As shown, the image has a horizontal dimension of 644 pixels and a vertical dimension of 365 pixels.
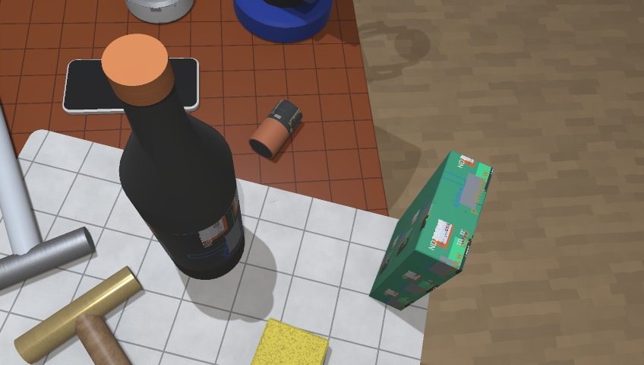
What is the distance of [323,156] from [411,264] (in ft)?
0.729

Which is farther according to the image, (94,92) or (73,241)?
(94,92)

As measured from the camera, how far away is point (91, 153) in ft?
1.735

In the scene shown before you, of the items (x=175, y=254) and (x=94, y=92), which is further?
(x=94, y=92)

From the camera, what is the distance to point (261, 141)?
520 mm

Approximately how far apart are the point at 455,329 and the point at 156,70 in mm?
1323

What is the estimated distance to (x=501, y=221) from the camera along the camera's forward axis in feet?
5.011

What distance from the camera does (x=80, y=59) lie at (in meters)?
0.567

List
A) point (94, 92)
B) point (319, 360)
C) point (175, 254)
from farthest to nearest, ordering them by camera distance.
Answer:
1. point (94, 92)
2. point (319, 360)
3. point (175, 254)

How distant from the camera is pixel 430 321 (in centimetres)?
138.0

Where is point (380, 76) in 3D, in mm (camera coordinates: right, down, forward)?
(207, -372, 1706)

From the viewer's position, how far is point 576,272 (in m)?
1.484

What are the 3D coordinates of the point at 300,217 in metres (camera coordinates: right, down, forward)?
(-0.023, 0.037, 0.524)

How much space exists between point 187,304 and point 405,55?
57.81 inches

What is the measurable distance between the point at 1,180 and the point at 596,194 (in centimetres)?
166.0

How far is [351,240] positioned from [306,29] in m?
0.269

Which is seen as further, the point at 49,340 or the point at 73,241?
the point at 73,241

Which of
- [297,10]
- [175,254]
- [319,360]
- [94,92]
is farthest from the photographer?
[297,10]

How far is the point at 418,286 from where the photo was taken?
0.404 meters

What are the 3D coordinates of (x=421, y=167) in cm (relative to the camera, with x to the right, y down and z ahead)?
(32.1, -4.8, 157.6)

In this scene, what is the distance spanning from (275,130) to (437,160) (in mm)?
1148

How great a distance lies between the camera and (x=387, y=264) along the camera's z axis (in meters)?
0.456

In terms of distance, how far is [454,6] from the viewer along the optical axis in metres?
1.874
